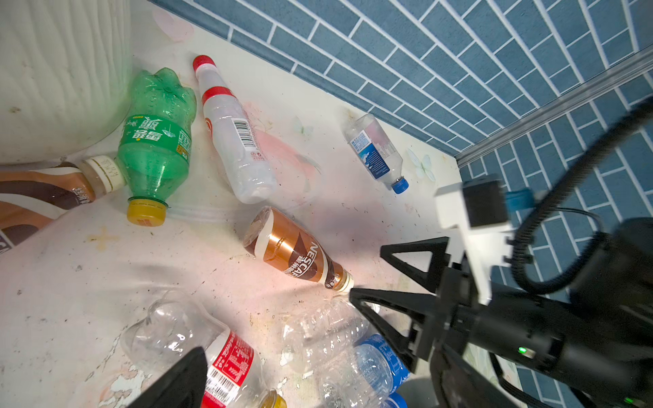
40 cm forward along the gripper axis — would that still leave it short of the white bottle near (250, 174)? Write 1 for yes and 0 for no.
0

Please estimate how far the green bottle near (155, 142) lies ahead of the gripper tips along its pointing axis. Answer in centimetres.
About 16.9 cm.

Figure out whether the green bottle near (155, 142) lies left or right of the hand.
Pretty sure it's left.

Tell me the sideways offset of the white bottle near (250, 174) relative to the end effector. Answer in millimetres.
77 mm left.

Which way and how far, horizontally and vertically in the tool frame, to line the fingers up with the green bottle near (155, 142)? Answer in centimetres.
It's 15.3 cm left and 5.4 cm up in the gripper's frame.

